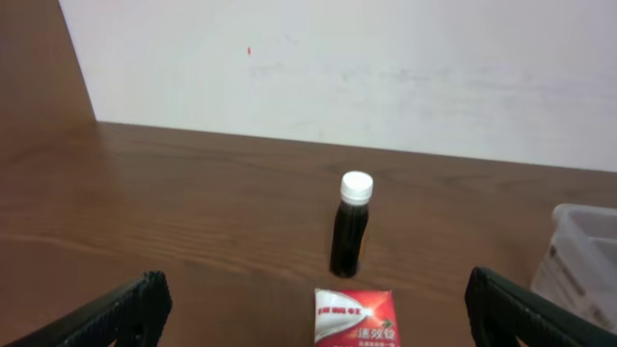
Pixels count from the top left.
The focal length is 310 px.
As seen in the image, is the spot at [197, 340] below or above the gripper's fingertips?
below
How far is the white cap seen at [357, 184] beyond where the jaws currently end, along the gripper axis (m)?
0.189
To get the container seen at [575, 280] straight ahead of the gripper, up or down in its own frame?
down
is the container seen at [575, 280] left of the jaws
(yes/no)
no
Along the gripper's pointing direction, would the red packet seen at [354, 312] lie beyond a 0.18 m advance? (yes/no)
no
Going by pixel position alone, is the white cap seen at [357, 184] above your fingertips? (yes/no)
yes
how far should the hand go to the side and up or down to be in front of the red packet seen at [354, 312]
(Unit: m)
0.037 right, then 0.147 down
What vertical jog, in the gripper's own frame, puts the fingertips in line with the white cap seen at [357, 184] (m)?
0.066 down
